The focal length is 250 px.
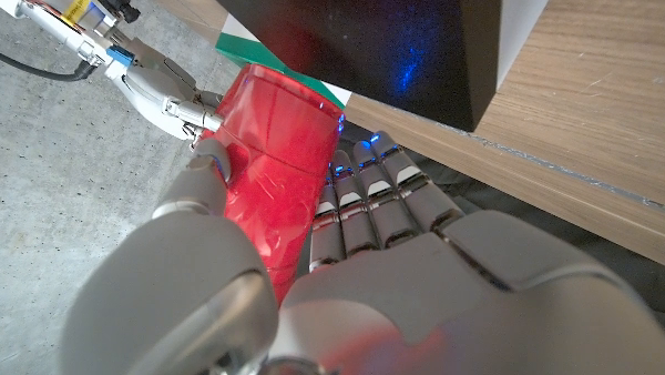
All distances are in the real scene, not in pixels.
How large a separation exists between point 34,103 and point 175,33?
396mm

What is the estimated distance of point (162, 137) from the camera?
0.864m

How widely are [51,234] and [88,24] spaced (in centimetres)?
82.9

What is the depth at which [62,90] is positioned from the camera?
0.642m

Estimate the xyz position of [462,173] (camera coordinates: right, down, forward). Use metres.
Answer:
(0.326, -0.031, 0.627)

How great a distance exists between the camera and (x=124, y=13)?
0.280m

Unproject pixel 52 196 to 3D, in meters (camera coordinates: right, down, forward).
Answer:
(-0.825, 0.026, 0.708)

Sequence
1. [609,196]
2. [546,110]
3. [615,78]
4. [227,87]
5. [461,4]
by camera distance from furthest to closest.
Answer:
[227,87] → [609,196] → [546,110] → [615,78] → [461,4]

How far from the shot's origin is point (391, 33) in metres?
0.092

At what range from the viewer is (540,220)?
1.782ft

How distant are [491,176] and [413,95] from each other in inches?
18.56

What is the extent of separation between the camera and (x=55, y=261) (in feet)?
2.529

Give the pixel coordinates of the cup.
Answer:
(268, 183)

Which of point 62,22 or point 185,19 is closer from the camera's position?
point 62,22

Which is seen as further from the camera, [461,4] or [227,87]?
[227,87]

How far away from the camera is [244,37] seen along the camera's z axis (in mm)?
294

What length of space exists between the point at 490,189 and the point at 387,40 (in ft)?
2.015

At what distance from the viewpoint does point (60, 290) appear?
81.1 cm
